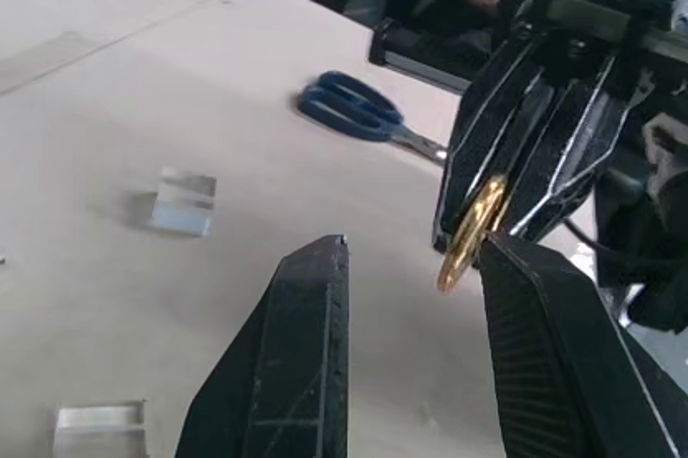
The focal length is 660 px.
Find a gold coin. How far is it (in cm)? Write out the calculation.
Position in the image: (488, 207)
Endpoints: (441, 291), (504, 176)
Apparent size = √((504 - 441)² + (291 - 176)²) = 131 px
Real size ≈ 2.5 cm
Depth = focal length · real size / apparent size = 660 · 2.5 / 131 = 12.6 cm
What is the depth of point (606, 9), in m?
0.154
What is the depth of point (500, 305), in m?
0.087
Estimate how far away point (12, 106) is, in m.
0.370
